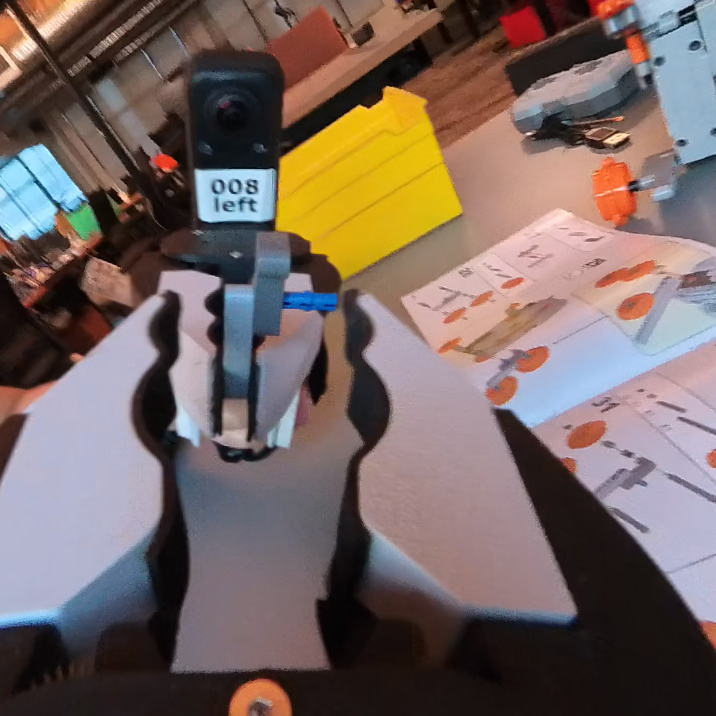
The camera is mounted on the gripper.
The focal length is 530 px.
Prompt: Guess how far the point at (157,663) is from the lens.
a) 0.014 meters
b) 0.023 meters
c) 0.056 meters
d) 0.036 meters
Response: c

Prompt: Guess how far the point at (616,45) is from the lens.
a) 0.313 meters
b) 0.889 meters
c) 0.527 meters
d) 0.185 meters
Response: c

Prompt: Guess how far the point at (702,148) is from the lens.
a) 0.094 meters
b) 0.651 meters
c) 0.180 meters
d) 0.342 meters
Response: d

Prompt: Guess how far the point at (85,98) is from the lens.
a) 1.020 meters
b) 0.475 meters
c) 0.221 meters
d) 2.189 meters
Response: d

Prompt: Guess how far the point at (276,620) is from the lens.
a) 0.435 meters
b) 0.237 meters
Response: b

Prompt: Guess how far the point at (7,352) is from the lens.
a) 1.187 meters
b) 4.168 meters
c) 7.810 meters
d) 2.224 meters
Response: d

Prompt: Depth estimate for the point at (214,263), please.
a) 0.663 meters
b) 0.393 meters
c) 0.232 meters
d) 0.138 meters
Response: c

